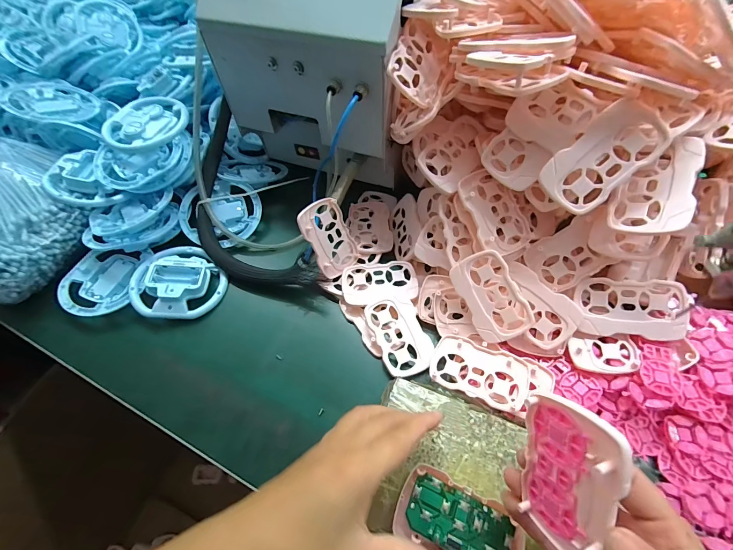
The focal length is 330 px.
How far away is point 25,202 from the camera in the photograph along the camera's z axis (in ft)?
1.379

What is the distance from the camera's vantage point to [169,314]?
1.223 ft

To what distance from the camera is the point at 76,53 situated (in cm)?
56.9

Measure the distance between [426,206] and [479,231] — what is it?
90mm

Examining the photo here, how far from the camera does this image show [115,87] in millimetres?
557

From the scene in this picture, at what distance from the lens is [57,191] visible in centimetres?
40.8

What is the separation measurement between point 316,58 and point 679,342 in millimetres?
437

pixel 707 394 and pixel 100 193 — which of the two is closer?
pixel 707 394

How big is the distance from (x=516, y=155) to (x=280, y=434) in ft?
1.118

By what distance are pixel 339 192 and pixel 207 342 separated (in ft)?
0.758

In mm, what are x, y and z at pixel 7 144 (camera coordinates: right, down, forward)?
(-534, -195, 488)

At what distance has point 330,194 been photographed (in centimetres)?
39.4

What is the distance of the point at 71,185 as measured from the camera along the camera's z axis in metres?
0.414

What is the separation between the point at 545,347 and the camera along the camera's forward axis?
12.55 inches

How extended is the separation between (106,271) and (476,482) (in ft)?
1.572

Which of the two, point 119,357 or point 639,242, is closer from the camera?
point 639,242

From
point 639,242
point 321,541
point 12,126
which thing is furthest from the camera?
point 12,126

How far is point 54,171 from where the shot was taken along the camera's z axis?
41.5cm

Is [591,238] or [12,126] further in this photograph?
[12,126]

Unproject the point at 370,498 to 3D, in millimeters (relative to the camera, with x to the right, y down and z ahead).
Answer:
(2, 128, 186)

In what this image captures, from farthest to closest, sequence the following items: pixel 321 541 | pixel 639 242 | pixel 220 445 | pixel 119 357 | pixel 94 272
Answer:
pixel 94 272
pixel 119 357
pixel 220 445
pixel 639 242
pixel 321 541

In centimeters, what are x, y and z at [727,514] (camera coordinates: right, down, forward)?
(28.6, 18.9, 25.6)

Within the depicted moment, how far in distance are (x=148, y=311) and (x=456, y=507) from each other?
0.361 metres
